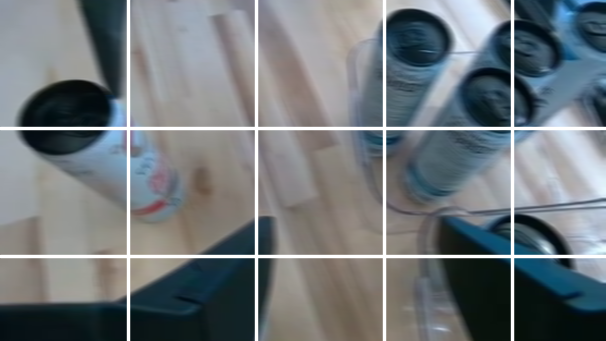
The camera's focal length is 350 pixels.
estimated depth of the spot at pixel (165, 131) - 40.3 centimetres
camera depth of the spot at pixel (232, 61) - 44.1 centimetres
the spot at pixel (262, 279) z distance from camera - 9.1 centimetres
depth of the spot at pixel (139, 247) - 35.3 centimetres
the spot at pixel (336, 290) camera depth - 33.7 centimetres
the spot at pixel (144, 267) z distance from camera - 34.5 centimetres
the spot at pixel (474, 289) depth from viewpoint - 8.1 centimetres
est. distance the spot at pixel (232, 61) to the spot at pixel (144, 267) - 25.3 centimetres
